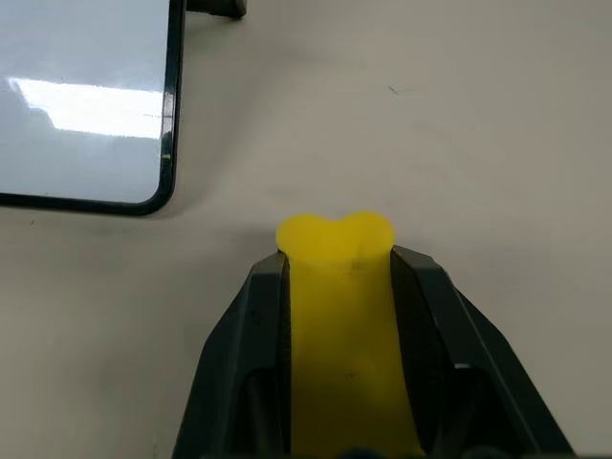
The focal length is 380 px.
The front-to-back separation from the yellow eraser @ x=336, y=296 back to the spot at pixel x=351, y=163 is 3.0 centimeters.
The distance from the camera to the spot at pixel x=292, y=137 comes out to 12.1 centimeters.
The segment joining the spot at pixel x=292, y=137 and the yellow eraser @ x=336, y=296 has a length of 5.6 centimeters.
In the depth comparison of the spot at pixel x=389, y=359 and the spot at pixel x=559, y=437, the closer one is the spot at pixel x=559, y=437.
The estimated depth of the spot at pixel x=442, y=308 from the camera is 6.9 centimeters.
